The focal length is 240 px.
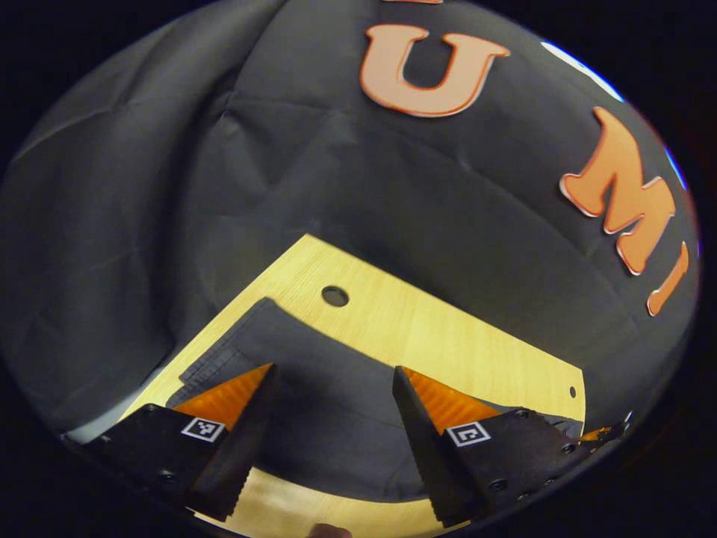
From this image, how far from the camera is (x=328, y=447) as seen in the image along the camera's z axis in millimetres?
227

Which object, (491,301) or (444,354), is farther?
(491,301)

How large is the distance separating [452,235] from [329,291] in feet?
0.975

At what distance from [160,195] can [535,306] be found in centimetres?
101.5

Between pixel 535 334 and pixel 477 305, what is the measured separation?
25.8 cm

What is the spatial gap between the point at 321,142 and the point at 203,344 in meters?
0.495

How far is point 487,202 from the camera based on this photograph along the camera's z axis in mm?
413

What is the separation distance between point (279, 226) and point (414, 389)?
2.003 feet

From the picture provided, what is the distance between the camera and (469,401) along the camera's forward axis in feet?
0.324

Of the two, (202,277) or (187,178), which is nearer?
(187,178)

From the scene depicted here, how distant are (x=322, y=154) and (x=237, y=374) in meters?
0.506

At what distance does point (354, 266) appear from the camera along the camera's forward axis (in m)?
0.568

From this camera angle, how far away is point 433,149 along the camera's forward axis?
0.393 meters

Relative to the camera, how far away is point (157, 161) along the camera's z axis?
354 mm

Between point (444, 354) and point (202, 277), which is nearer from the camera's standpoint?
point (444, 354)

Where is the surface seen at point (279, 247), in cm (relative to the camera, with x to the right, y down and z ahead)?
(-23.0, -7.2, 67.0)

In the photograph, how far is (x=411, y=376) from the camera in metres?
0.139

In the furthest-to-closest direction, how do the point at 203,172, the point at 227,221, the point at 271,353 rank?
the point at 227,221, the point at 203,172, the point at 271,353

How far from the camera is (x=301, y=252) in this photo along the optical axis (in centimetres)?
53.7

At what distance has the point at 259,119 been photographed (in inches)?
16.76

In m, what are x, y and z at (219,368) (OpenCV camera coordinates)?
(-0.187, 0.153, 0.260)

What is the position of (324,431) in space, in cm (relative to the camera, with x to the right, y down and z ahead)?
(-4.0, 24.4, 24.6)

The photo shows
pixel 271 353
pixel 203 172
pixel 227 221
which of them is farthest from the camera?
pixel 227 221
